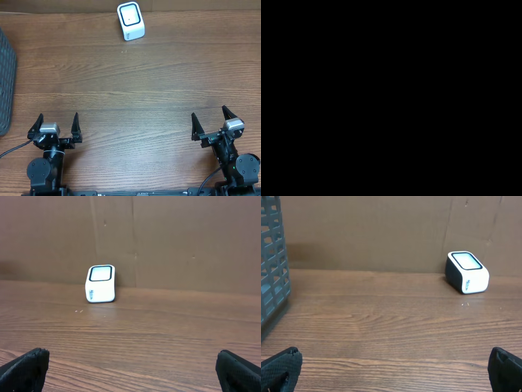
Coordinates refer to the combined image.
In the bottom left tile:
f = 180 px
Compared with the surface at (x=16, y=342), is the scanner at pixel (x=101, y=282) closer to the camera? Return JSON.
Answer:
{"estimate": false}
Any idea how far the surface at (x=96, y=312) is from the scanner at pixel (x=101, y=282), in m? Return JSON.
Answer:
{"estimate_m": 0.096}
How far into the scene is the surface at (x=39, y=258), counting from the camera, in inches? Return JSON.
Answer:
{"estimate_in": 28.9}
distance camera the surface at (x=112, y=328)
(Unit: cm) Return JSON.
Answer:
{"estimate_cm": 43.3}
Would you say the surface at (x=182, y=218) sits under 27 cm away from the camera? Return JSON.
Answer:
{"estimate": false}
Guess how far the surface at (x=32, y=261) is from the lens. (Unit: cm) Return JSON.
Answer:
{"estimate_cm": 75.0}
